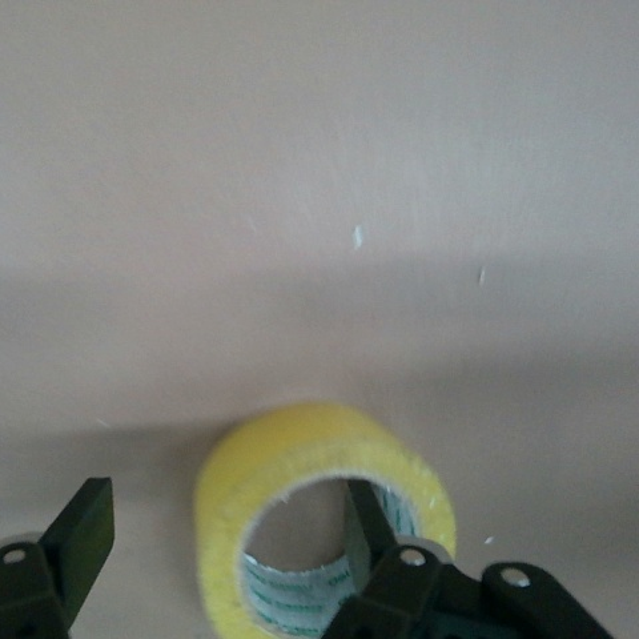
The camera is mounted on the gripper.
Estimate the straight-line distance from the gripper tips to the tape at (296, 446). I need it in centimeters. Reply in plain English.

Straight-line range from the fingertips to the tape at (296, 446): 5.0 cm.

